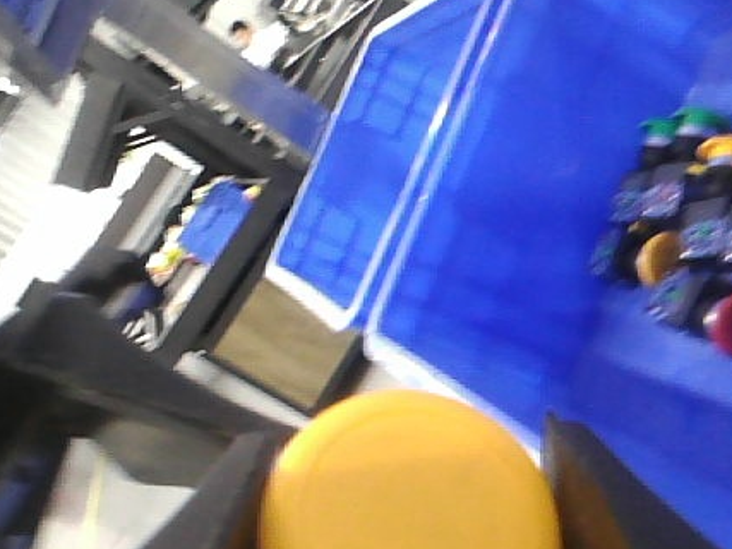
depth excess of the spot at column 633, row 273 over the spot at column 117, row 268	37 centimeters.
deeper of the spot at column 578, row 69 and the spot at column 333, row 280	The spot at column 333, row 280.
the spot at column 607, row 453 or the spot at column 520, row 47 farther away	The spot at column 520, row 47.
